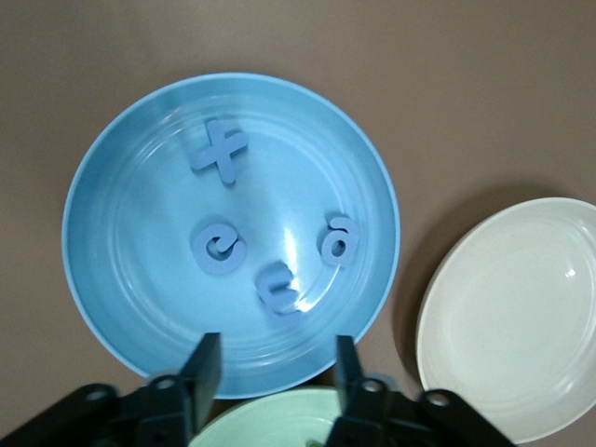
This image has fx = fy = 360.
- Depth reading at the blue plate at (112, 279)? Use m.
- 0.21 m.
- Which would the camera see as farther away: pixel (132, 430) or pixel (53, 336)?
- Pixel (53, 336).
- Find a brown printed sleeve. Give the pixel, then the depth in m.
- No brown printed sleeve in this image.
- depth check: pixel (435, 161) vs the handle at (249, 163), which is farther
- Handle not found.
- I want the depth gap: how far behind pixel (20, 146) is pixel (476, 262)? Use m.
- 0.06 m.
